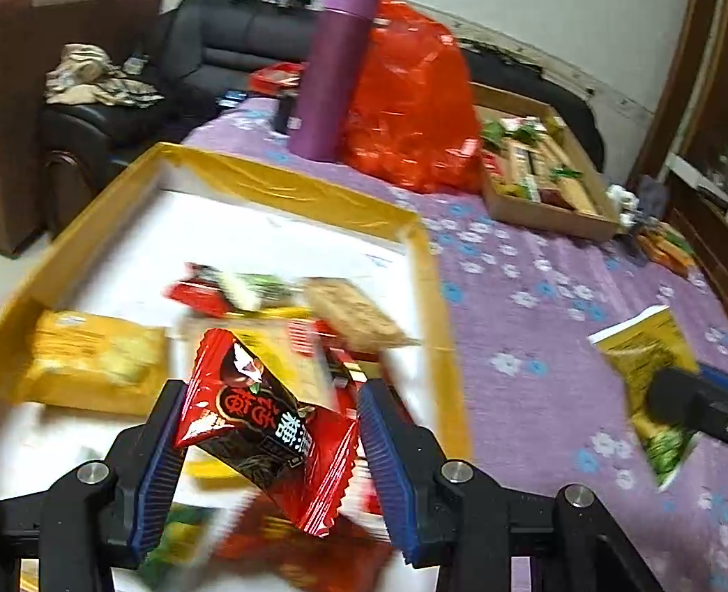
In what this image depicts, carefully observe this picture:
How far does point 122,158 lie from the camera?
41.44 inches

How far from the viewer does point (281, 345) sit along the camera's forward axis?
0.229 metres

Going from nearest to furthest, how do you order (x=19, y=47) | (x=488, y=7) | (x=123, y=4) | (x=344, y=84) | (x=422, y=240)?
(x=422, y=240), (x=344, y=84), (x=19, y=47), (x=123, y=4), (x=488, y=7)

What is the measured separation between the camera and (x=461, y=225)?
0.464 m

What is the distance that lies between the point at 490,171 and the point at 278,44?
1.213 m

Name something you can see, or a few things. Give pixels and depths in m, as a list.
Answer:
- gold tray [427,267]: 0.313 m
- red snack packet [266,427]: 0.104 m
- brown armchair [16,98]: 0.842 m

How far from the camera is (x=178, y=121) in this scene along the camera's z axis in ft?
4.347

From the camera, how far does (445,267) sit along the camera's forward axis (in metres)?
0.392

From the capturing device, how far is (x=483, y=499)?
2.99 inches

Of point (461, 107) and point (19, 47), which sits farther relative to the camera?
point (19, 47)

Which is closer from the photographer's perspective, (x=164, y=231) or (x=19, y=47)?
(x=164, y=231)

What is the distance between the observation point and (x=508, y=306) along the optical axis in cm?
37.8

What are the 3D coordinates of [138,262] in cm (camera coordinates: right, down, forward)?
(-15.1, -2.2, 26.1)

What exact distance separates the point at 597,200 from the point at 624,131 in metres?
1.591

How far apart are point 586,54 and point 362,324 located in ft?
6.412

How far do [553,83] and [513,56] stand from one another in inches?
7.98

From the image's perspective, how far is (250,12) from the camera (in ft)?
4.316

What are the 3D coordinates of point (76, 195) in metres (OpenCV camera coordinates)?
(-0.907, -0.322, 1.124)
